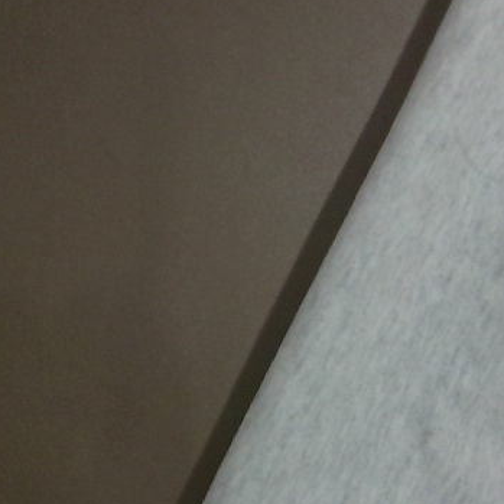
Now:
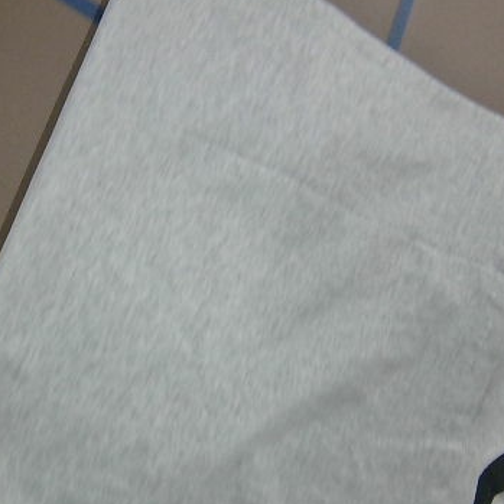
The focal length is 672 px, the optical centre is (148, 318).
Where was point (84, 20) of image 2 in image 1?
out of view
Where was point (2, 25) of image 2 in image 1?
out of view
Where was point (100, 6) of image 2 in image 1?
out of view
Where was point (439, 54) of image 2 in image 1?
out of view
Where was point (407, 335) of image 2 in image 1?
out of view
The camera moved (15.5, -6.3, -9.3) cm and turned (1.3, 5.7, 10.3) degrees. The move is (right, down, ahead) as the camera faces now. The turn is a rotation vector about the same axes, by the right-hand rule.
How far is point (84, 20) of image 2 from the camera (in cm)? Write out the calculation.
Same point in image 1: out of view, so can't triangulate
Depth ≈ 35.5 cm
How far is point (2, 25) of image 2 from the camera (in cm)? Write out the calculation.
Same point in image 1: out of view, so can't triangulate
Depth ≈ 33.9 cm
